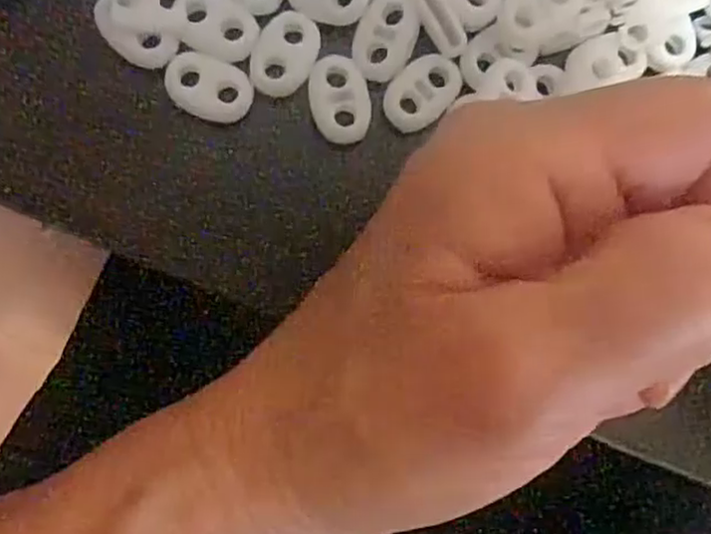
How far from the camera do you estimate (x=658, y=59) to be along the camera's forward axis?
0.188 meters

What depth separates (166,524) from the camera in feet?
0.428

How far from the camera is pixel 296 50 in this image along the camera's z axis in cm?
17.8

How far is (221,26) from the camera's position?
6.92 inches

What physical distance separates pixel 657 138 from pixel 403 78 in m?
0.080

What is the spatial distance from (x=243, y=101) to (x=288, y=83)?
12mm

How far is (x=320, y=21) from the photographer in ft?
0.591

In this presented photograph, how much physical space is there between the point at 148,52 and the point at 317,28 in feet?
0.141

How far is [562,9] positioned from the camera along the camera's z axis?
6.84 inches

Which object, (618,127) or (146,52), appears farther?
(146,52)

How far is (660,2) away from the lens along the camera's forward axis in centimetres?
18.4

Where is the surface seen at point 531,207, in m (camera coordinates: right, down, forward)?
(0.028, -0.009, 0.110)

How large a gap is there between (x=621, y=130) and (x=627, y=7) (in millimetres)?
86

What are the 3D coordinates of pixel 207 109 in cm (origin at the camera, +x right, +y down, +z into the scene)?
(-3.7, -4.0, 17.6)

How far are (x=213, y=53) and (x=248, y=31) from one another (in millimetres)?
10

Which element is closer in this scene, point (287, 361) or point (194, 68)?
point (287, 361)

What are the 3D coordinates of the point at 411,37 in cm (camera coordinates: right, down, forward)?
(1.4, -5.9, 17.8)

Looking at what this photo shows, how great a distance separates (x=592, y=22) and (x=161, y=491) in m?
0.153

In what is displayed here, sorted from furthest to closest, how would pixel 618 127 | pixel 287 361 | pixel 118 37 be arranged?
pixel 118 37 > pixel 287 361 > pixel 618 127

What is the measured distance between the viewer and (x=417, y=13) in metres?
0.177

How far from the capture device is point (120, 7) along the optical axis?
17.1 cm

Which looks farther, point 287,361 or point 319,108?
point 319,108

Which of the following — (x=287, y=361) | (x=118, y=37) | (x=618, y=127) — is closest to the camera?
(x=618, y=127)
